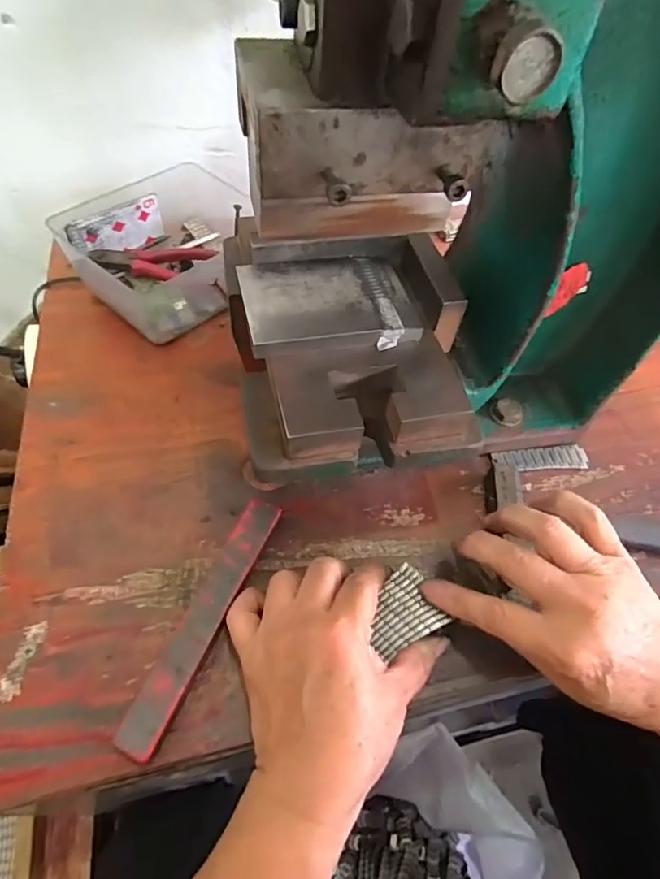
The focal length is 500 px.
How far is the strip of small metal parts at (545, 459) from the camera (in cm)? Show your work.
Edges: (491, 460), (587, 456)
Physical size ≈ 7.3 cm
Apparent size = sqrt((587 - 491)^2 + (460 - 456)^2) = 96 px
Depth = focal length * physical size / apparent size = 500 * 7.3 / 96 = 38.0 cm
